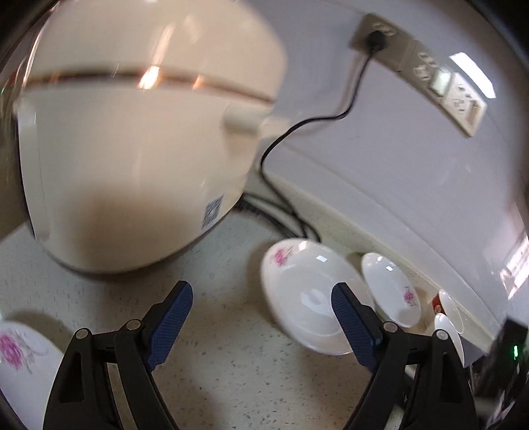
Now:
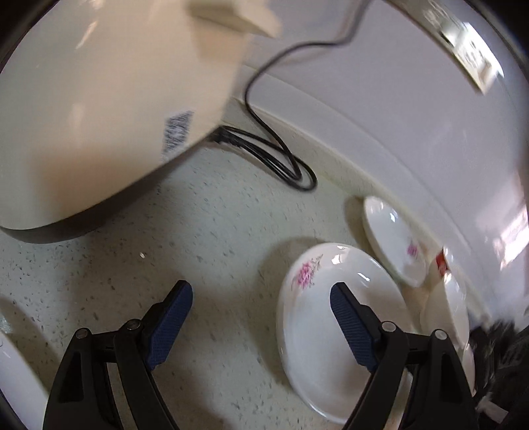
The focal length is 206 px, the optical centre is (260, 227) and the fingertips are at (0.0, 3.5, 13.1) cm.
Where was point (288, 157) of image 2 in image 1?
[296, 220]
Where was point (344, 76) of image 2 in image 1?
[344, 144]
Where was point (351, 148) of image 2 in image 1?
[352, 209]
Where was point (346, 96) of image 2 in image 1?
[347, 162]
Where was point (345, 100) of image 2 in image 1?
[346, 166]
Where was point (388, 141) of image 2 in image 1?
[385, 200]
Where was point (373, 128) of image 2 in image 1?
[371, 190]
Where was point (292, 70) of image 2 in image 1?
[299, 141]
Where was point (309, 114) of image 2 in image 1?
[315, 181]
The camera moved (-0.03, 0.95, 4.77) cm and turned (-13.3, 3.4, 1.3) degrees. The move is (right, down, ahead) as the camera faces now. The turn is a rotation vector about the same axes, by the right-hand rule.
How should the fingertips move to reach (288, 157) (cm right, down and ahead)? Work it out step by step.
Same point in image 1: (296, 220)
Lens distortion: too large to triangulate
Estimated depth ≈ 27.1 cm
Right of the camera ≈ 3.8 cm
Down from the camera ≈ -9.8 cm
Offset = (right, down, depth) − fingertips = (3.8, -9.8, 27.1) − (0.0, 3.5, 13.1) = (3.8, -13.3, 14.0) cm
Between the fingers? no
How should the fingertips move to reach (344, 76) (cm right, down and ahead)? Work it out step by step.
Same point in image 1: (344, 144)
Lens distortion: too large to triangulate
Estimated depth ≈ 19.8 cm
Right of the camera ≈ 10.9 cm
Down from the camera ≈ -19.9 cm
Offset = (right, down, depth) − fingertips = (10.9, -19.9, 19.8) − (0.0, 3.5, 13.1) = (10.9, -23.4, 6.7) cm
Between the fingers? no
